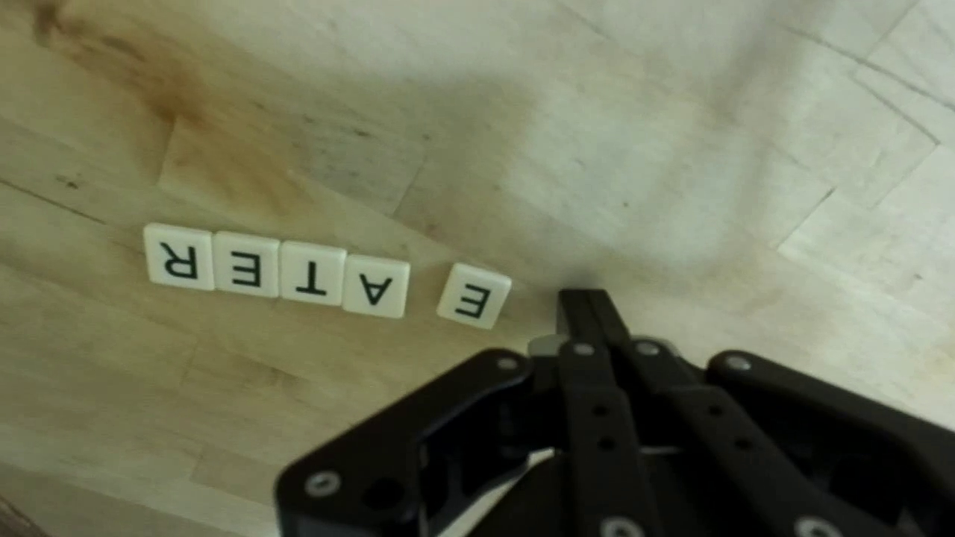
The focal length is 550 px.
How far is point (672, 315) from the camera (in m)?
0.176
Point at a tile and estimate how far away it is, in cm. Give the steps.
Location: (177, 245)
Endpoints: (146, 251), (212, 261)
Span in pixels = √((212 − 146)² + (261 − 251)²) = 67 px
Physical span ≈ 1.9 cm
Depth = focal length × physical span ÷ span in pixels = 550 × 1.9 ÷ 67 = 15.6 cm
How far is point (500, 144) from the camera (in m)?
0.147
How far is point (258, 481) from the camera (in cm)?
21.4
